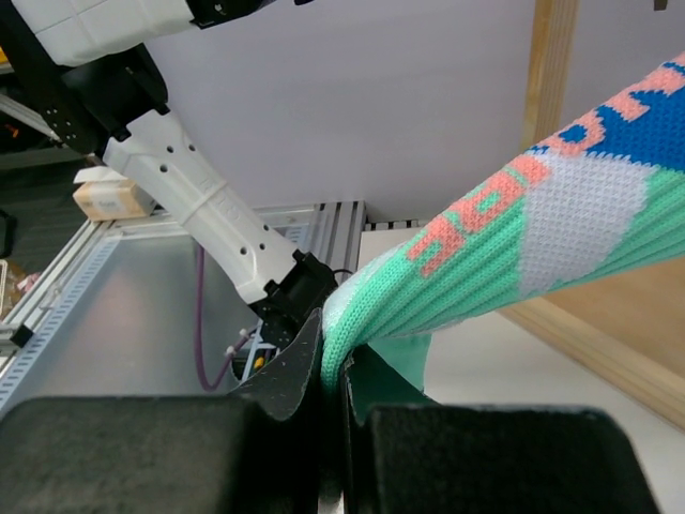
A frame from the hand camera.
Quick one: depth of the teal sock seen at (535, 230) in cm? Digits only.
9.1

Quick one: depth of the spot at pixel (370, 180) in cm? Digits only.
70.5

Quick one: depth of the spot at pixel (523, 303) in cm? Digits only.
47.2

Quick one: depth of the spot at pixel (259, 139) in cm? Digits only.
67.5

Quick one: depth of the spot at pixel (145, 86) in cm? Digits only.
35.4

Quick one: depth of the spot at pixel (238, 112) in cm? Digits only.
64.6

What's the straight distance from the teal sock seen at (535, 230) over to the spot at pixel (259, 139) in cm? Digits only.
63.8

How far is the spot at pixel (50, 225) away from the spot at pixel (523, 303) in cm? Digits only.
284.1

